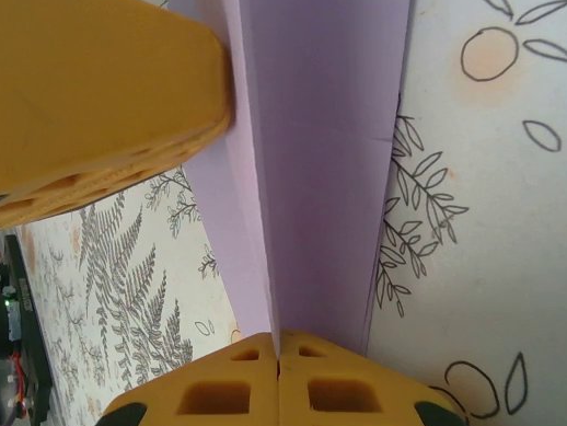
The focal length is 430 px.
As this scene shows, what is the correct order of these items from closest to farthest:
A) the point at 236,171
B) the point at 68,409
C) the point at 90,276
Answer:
the point at 236,171 < the point at 90,276 < the point at 68,409

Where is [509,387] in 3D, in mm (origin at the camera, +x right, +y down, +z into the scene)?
(34, 26, 65)

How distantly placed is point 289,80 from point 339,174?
0.02 m

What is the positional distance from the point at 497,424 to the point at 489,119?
4.6 cm

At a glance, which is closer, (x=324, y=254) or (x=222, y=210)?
(x=324, y=254)

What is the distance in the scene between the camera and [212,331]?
0.438ft

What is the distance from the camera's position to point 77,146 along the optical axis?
0.06 m

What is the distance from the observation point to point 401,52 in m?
0.07

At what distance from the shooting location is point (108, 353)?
0.719 ft

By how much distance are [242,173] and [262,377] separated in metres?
0.05

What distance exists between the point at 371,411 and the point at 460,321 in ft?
0.07

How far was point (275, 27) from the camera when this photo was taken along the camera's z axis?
3.72 inches

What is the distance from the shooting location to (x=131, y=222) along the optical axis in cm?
18.2

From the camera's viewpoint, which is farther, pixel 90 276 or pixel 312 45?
pixel 90 276

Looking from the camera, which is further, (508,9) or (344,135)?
(344,135)

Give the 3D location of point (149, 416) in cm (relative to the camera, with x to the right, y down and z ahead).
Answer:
(-1.9, 2.9, 6.1)

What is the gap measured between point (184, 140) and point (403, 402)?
0.177 ft

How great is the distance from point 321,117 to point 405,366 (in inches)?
1.99

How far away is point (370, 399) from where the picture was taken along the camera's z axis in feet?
0.23

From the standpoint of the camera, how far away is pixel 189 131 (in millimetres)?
70

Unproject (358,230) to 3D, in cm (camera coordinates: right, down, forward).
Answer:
(1.5, 0.3, 8.5)

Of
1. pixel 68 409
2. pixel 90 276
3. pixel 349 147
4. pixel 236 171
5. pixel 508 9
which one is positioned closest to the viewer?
pixel 508 9

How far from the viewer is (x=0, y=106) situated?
54 mm
